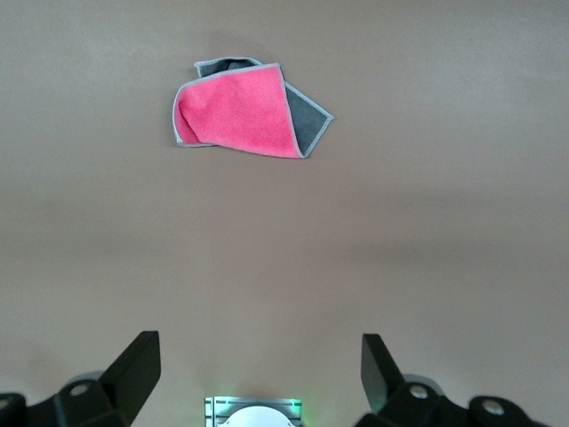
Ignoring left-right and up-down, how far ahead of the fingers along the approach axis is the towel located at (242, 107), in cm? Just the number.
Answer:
37.7
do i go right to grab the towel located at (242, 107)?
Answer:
no
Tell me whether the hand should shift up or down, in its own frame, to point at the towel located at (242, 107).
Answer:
up
